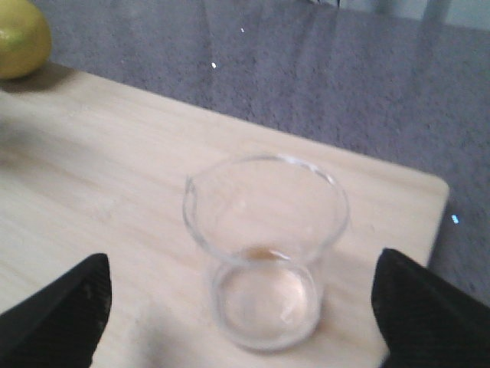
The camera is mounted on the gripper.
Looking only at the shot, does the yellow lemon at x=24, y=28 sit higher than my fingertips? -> Yes.
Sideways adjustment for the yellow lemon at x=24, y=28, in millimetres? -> Left 158 millimetres.
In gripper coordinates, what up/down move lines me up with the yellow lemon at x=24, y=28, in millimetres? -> Up 74 millimetres.
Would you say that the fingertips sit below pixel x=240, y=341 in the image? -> No.
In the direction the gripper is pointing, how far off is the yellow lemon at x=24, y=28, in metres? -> Approx. 0.194 metres.
